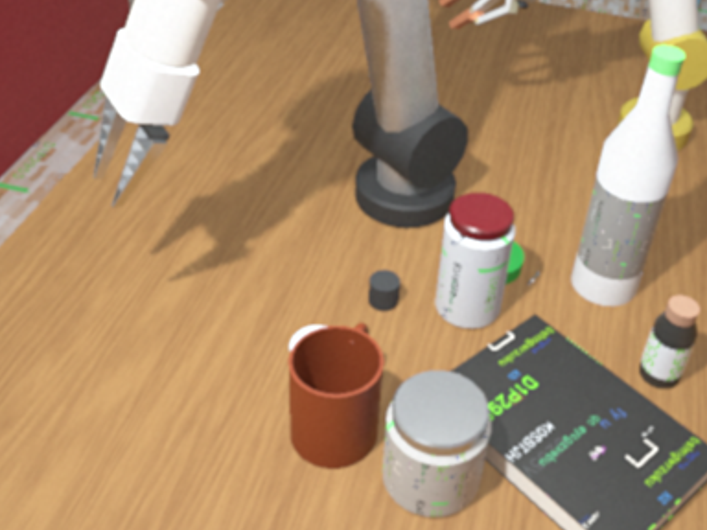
which of the bottle near (671,345) and the spot at pixel (549,260) does the camera see from farther away
A. the bottle near (671,345) B. the spot at pixel (549,260)
-> B
Now determine: the jar near (475,260) or the spot at pixel (437,241), which is farther from the camera?
A. the jar near (475,260) B. the spot at pixel (437,241)
-> B
How much is the distance from the jar near (475,260) to the bottle near (671,345)?
A. 106 mm B. 808 mm C. 411 mm D. 209 mm
-> D
